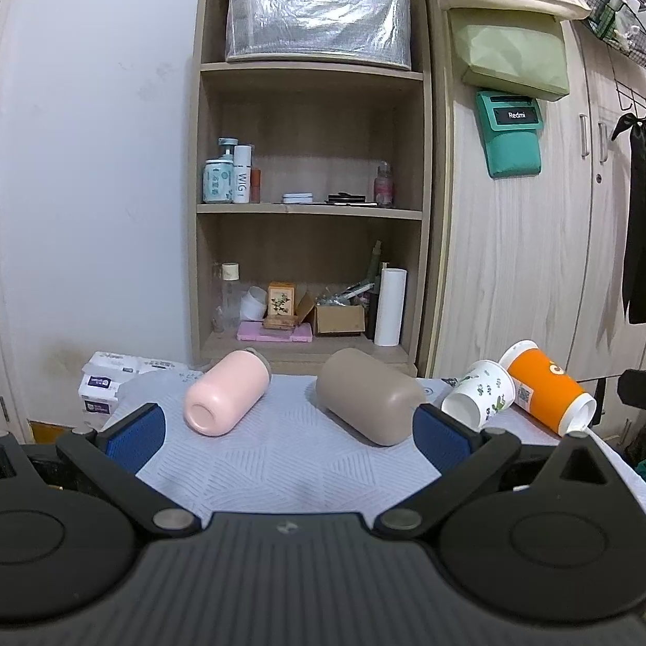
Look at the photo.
Q: Would pushing the pink cup @ [226, 393] to the right, as seen from the camera, move it toward the taupe cup @ [368, 396]?
A: yes
Q: Going straight to the orange paper cup @ [550, 391] from the pink cup @ [226, 393], does the wrist move toward the image's left or right side?
A: right
Q: Which direction, left or right as seen in the image, should the taupe cup @ [368, 396] be nudged to get it closer to the orange paper cup @ [550, 391]?
A: right
